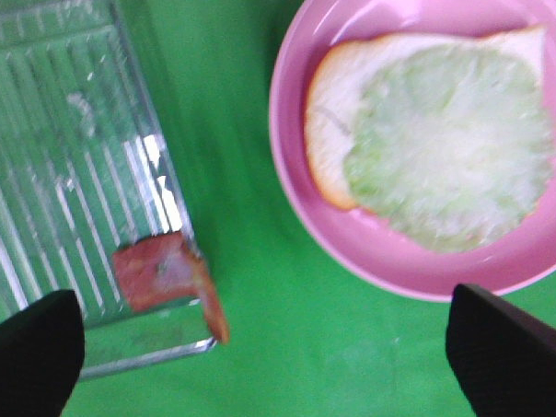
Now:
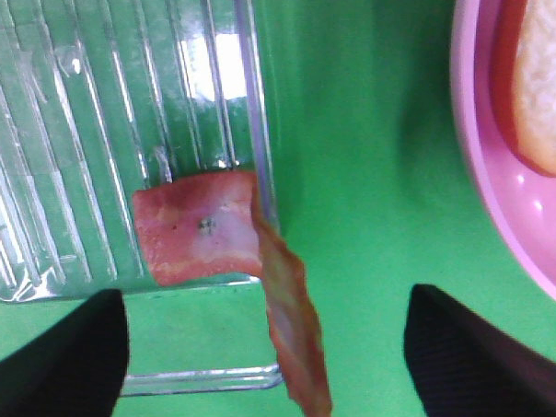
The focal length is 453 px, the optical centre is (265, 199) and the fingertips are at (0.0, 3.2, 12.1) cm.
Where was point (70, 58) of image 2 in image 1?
[67, 181]
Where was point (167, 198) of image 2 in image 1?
[133, 254]
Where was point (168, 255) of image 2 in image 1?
[138, 291]
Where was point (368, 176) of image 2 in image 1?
[256, 226]
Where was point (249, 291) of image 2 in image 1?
[193, 306]
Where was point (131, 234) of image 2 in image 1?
[112, 282]
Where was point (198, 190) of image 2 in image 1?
[152, 247]
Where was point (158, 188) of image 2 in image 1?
[127, 249]
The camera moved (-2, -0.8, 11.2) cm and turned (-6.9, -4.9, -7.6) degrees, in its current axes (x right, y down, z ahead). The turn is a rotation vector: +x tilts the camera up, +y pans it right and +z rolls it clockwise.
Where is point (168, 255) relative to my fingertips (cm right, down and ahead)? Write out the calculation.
Match in image 1: (138, 291)
Lens distortion: small
Without the rotation = (138, 291) rotated by (6.9, 4.9, 7.6) degrees = (173, 220)
Disparity in y = 220 − 255 = -35 px
Pixels from centre = 220 − 199 = 21 px
Depth = (focal length × move down − pixels from centre × move ahead) / disparity = (453 × (-0.8) − 21 × 11.2) / (-35) = (-362.4 − 235.2) / (-35) = -597.6 / (-35) = 17.1 cm
Right of the camera = (x − centre x) × depth / focal length = (168 − 265) × 17.1 / 453 = -3.7 cm
Down from the camera = (y − centre y) × depth / focal length = (255 − 199) × 17.1 / 453 = 2.1 cm
From the fingertips = (right, down, depth) − fingertips = (-3.7, 2.1, 17.1) − (0.0, 3.2, 12.1) = (-3.7, -1.1, 5.0) cm
Between the fingers? no
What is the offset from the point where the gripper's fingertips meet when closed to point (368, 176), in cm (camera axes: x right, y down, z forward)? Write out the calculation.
Match in image 1: (256, 226)
Lens distortion: small
Without the rotation = (256, 226) rotated by (6.9, 4.9, 7.6) degrees = (295, 173)
Disparity in x = 295 − 368 = -73 px
Pixels from centre = 295 − 265 = 30 px
Depth = (focal length × move right − pixels from centre × move ahead) / disparity = (453 × (-2) − 30 × 11.2) / (-73) = (-906 − 336) / (-73) = -1242 / (-73) = 17.0 cm
Right of the camera = (x − centre x) × depth / focal length = (368 − 265) × 17.0 / 453 = 3.9 cm
Down from the camera = (y − centre y) × depth / focal length = (176 − 199) × 17.0 / 453 = -0.9 cm
From the fingertips = (right, down, depth) − fingertips = (3.9, -0.9, 17.0) − (0.0, 3.2, 12.1) = (3.9, -4.1, 4.9) cm
Between the fingers? no
